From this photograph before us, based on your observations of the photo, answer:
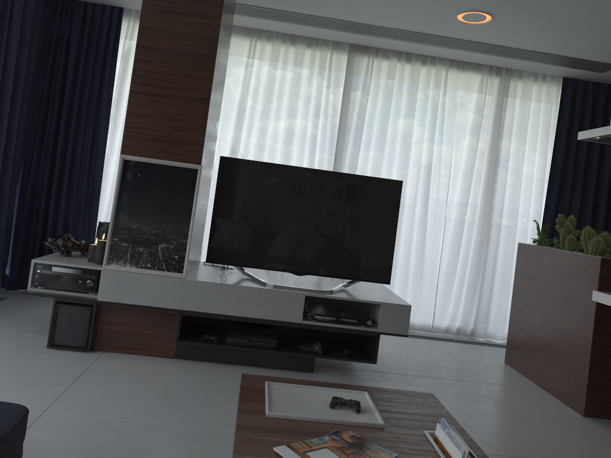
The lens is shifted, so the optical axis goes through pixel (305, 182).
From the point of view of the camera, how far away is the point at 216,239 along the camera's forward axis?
3.43m

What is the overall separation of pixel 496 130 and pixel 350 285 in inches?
92.4

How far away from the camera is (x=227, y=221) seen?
11.3 ft

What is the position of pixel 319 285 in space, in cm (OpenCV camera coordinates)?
(10, 72, 365)

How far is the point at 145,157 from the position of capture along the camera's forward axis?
3260mm

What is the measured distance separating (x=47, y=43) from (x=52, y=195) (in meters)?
1.33

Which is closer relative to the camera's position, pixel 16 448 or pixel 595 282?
pixel 16 448

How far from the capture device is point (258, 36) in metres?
4.86

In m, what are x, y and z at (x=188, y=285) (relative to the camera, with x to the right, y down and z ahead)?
(-0.71, 0.63, 3.21)

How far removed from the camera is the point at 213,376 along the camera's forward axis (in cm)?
304

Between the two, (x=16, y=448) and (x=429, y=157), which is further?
(x=429, y=157)

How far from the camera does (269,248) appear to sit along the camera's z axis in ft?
11.4

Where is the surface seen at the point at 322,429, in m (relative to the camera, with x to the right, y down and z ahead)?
(0.06, 0.80, 1.71)

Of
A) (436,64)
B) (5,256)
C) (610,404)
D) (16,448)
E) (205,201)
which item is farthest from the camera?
(436,64)

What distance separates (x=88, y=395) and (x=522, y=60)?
4.19 metres

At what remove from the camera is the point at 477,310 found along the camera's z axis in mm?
4958

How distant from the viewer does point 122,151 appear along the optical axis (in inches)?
128

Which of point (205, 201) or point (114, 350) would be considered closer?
point (114, 350)

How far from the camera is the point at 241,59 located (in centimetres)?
485

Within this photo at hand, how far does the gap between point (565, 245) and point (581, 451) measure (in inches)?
56.5

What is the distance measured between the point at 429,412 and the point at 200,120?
214 centimetres

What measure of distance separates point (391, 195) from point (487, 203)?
1.81 m

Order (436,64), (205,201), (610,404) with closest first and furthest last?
(610,404), (205,201), (436,64)
